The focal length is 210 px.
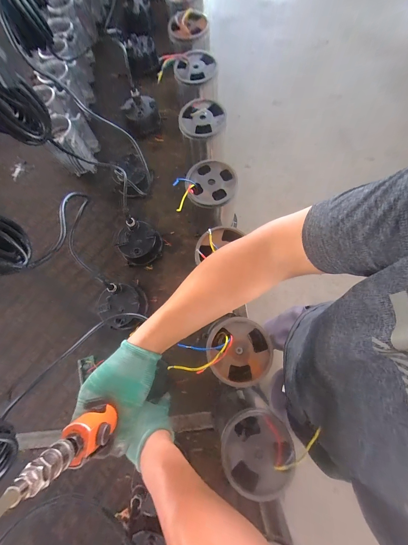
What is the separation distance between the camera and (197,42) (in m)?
0.636

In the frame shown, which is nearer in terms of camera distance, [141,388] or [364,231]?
[364,231]

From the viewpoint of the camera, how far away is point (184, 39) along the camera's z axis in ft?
2.097

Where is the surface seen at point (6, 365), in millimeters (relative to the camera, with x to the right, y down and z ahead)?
(-524, 245, 558)

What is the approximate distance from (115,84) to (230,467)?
1.305 meters

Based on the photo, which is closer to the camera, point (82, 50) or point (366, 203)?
point (366, 203)

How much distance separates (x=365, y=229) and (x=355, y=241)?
0.014 m

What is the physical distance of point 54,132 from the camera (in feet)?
2.111

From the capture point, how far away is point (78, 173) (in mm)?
706

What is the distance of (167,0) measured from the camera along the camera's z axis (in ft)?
2.136

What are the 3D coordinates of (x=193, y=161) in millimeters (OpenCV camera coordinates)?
(-29, -309, 590)

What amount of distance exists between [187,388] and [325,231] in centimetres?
49.0

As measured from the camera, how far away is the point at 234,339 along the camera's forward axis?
1.263 feet

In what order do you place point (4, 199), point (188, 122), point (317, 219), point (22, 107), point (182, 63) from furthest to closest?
1. point (4, 199)
2. point (182, 63)
3. point (188, 122)
4. point (22, 107)
5. point (317, 219)

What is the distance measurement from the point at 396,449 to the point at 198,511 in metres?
0.223

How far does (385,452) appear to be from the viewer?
0.662 feet

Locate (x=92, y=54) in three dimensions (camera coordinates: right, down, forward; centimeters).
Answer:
(-42.6, -83.0, 80.6)

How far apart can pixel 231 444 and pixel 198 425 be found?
214 mm

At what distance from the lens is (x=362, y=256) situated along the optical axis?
0.735ft

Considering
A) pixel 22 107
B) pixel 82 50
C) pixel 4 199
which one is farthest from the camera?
pixel 82 50

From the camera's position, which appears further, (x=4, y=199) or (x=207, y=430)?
(x=4, y=199)

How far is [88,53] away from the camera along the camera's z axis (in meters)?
0.783

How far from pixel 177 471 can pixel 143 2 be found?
1501 millimetres
